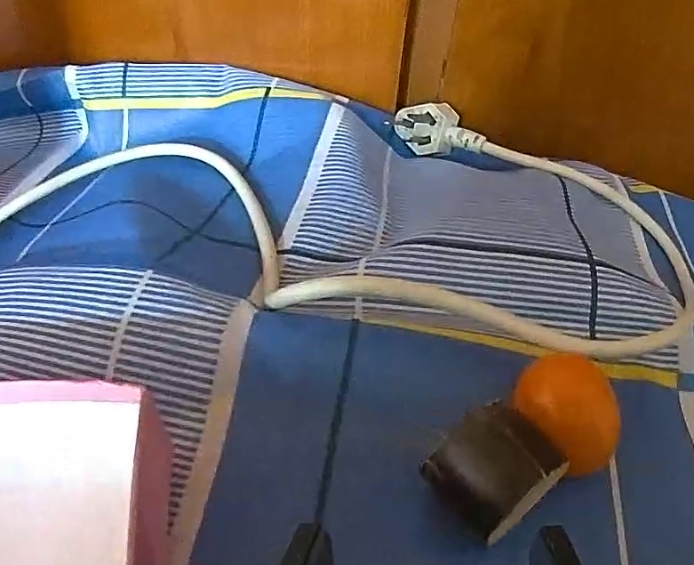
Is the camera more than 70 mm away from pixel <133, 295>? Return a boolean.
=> true
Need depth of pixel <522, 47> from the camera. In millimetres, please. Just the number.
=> 278
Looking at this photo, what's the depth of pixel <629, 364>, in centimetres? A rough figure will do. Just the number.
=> 19
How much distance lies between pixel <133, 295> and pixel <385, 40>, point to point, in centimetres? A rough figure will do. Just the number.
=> 20
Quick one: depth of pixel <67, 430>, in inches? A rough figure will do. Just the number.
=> 5
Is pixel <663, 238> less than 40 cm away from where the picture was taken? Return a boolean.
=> true
